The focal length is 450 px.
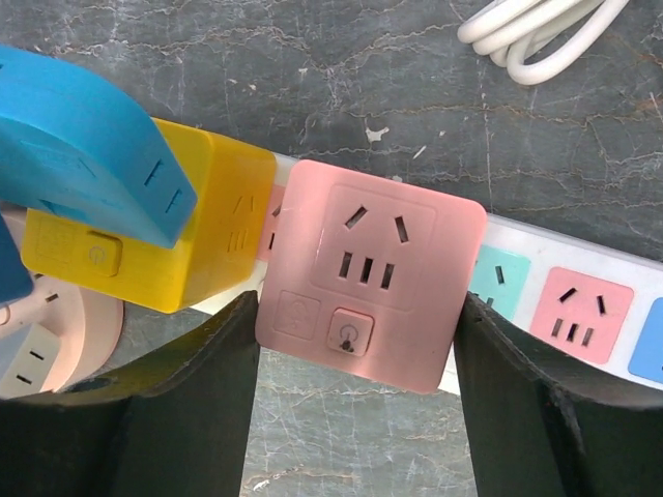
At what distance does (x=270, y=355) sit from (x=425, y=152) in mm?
131

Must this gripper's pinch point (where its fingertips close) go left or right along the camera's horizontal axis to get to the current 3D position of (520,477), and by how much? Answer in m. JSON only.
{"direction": "right", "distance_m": 0.027}

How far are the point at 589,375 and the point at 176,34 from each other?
233 mm

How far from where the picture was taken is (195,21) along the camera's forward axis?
0.22 metres

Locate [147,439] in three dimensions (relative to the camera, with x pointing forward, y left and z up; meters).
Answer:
(0.069, 0.027, -0.029)

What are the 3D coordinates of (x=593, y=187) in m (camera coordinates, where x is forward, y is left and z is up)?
(0.194, -0.119, 0.027)

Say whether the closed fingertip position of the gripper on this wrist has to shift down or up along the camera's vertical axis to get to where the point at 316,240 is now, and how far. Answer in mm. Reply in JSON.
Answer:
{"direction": "up", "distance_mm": 20}

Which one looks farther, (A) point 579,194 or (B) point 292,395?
(B) point 292,395

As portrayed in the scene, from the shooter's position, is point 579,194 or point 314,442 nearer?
point 579,194

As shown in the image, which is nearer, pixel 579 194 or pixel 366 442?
pixel 579 194

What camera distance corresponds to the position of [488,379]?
0.340 feet

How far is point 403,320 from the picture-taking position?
129 mm

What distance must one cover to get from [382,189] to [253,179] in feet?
0.20

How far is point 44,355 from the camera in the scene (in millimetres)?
214

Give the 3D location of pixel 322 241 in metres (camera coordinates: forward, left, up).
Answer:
(0.132, 0.002, 0.002)

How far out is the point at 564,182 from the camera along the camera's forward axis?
7.75 inches

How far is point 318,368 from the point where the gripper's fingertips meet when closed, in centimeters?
9.8

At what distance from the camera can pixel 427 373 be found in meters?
0.13

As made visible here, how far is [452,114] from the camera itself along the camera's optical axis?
0.668 feet

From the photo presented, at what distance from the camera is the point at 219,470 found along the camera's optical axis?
0.10 metres

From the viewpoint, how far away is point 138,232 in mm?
127

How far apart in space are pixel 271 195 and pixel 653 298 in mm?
160

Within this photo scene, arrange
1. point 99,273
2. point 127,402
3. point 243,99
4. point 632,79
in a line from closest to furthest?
1. point 127,402
2. point 99,273
3. point 632,79
4. point 243,99

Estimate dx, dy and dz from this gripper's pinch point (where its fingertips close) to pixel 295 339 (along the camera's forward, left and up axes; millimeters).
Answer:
(-13, 20, -10)

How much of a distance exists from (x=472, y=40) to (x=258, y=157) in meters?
0.10

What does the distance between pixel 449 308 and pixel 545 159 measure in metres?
0.11

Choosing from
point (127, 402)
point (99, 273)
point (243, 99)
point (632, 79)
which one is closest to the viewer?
point (127, 402)
